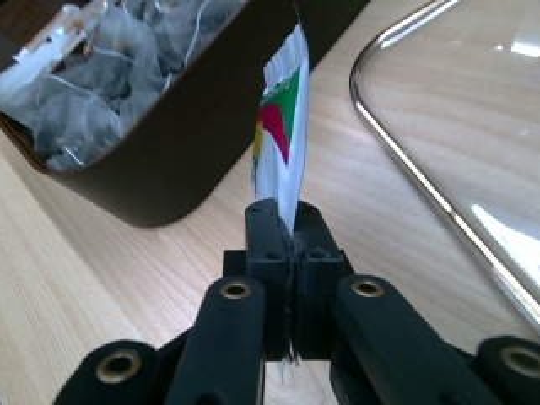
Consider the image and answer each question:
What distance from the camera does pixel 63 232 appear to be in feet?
0.759

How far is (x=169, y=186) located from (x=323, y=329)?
120 mm

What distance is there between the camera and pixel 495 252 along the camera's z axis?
14.0 cm

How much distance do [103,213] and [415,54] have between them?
0.661ft

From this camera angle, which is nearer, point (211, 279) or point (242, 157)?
point (211, 279)

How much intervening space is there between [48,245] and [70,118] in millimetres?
93

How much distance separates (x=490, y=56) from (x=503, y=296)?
11.3cm

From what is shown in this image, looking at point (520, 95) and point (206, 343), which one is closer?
point (206, 343)

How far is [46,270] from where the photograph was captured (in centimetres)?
22.2

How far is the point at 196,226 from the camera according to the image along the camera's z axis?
0.637 feet

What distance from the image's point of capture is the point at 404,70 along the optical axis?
192mm

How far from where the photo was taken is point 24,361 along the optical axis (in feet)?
0.643

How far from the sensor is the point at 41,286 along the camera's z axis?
0.713 feet

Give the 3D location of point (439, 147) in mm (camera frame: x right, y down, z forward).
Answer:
(74, -24, 166)

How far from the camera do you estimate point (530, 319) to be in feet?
0.419

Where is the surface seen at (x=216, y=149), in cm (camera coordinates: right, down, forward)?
(-2.7, -2.7, 18.6)

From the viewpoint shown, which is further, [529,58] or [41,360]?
[41,360]

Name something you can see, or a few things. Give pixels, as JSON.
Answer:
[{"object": "white sachet", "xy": [284, 125]}]
